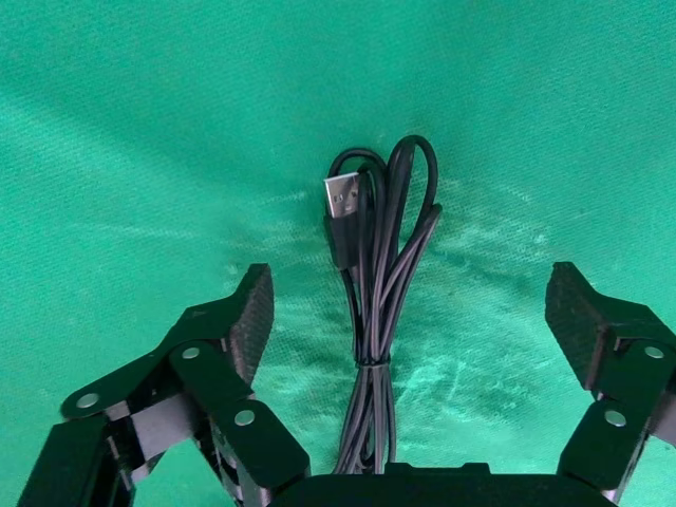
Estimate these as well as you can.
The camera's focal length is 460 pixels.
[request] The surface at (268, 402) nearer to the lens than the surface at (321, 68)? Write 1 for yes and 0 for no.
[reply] 0
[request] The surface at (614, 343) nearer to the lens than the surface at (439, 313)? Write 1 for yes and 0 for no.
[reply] 1
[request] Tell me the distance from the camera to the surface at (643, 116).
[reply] 14.5cm
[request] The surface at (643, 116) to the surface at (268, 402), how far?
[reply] 16.8cm
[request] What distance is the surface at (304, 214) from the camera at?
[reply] 15.5cm
